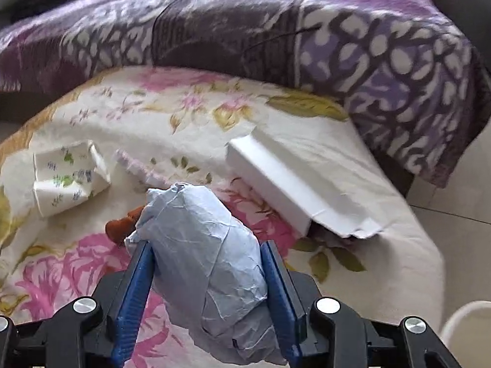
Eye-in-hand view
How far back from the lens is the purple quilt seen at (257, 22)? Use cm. 42.1 cm
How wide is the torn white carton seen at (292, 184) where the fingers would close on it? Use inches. 1.8 in
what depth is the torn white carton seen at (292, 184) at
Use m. 0.225 m
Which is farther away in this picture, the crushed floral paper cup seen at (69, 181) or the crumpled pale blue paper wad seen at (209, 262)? the crushed floral paper cup
